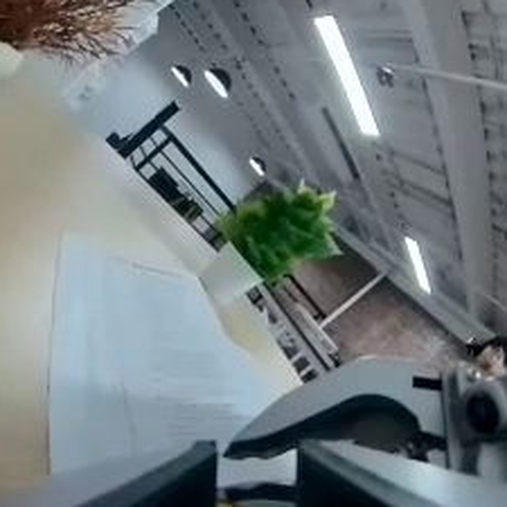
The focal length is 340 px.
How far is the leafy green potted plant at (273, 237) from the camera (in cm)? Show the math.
True size ≈ 24.3 cm
Edges: (208, 267), (325, 214)
Apparent size = √((325 - 208)² + (267 - 214)²) = 128 px
Depth = focal length × true size / apparent size = 340 × 24.3 / 128 = 64.5 cm
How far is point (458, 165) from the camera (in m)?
2.552
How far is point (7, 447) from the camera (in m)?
0.118
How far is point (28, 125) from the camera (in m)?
0.411
